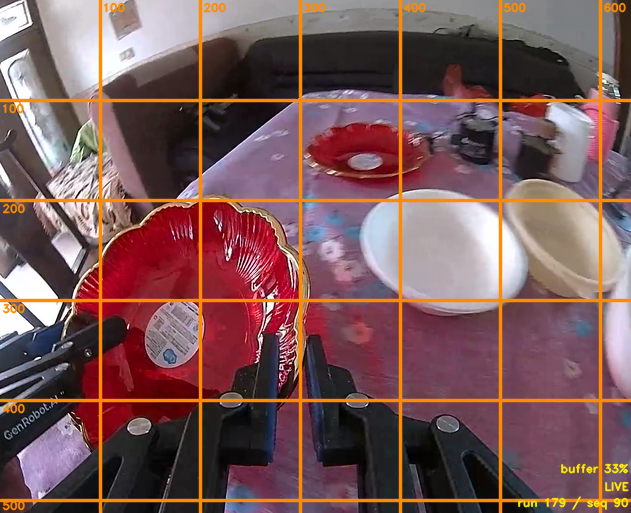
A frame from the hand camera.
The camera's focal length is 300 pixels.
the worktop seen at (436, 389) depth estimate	17.6 cm
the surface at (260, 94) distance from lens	142.7 cm
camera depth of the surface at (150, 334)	16.0 cm
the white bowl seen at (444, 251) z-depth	25.1 cm
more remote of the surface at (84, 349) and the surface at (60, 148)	the surface at (60, 148)
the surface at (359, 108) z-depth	54.5 cm
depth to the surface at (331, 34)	122.1 cm
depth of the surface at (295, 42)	126.1 cm
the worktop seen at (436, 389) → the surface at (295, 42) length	163.8 cm
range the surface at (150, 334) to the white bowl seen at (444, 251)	24.3 cm
